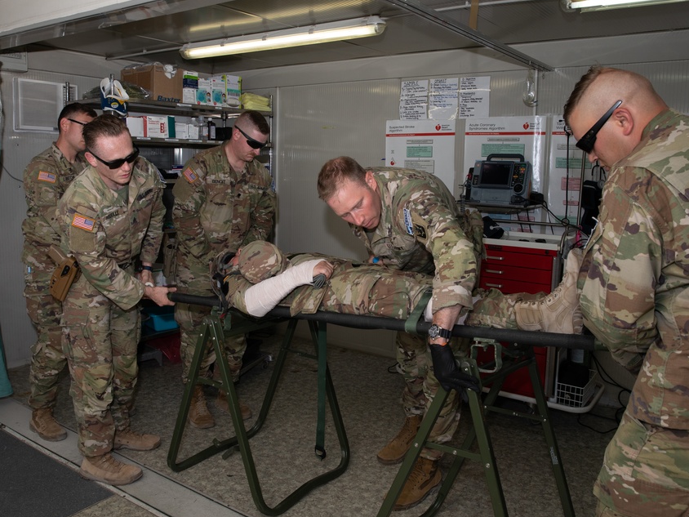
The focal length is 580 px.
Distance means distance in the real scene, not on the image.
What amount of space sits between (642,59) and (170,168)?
148 inches

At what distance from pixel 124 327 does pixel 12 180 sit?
2.17 meters

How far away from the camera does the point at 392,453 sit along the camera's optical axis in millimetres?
3069

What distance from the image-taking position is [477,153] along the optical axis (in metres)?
4.25

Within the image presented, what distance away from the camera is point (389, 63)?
461cm

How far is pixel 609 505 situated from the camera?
57.8 inches

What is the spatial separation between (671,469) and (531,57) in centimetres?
294

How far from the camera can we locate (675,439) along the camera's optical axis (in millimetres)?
1370

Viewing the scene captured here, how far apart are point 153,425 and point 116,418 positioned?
0.35m

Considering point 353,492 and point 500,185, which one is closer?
point 353,492

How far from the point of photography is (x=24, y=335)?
4553mm

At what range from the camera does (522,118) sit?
4034 millimetres

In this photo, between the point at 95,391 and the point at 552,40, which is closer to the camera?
the point at 95,391

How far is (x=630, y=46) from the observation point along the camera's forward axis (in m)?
3.60

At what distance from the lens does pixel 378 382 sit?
425 centimetres

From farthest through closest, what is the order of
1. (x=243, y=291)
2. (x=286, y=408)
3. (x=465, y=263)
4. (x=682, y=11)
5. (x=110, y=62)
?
(x=110, y=62) > (x=286, y=408) > (x=682, y=11) > (x=243, y=291) > (x=465, y=263)

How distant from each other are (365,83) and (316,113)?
0.55 m

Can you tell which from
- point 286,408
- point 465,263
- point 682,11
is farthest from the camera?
point 286,408

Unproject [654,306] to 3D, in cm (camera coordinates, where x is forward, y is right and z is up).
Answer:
(140, 76, -12)

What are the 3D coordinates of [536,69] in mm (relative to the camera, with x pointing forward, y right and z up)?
(3887, 1303, 1283)

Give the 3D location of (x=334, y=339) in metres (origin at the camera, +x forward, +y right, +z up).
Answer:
(5.20, -0.09, -0.72)

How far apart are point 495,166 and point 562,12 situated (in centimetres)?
108

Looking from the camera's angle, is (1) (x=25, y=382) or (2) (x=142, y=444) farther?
(1) (x=25, y=382)
